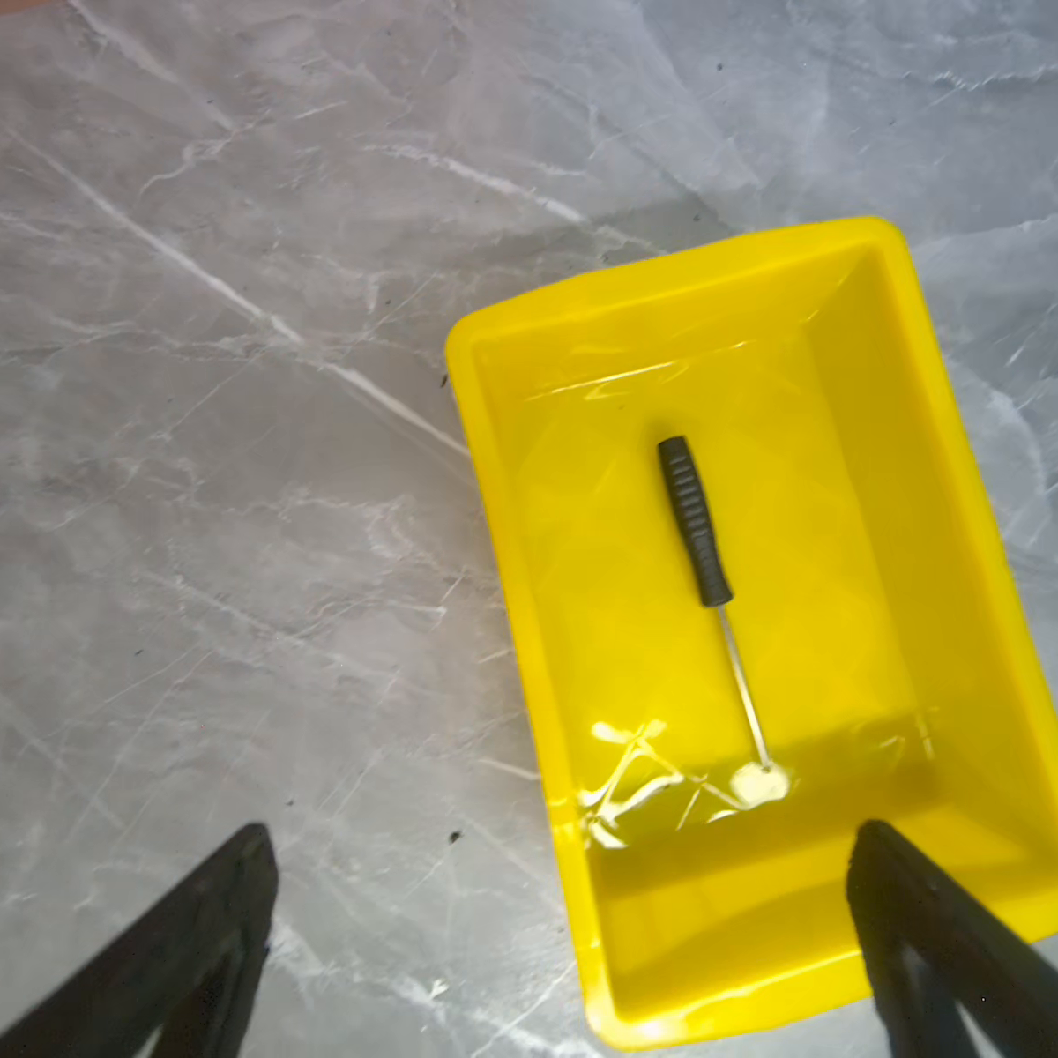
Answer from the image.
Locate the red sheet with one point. can't see any red sheet
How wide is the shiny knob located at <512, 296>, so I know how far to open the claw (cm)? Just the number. not in the image
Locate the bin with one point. <973, 477>
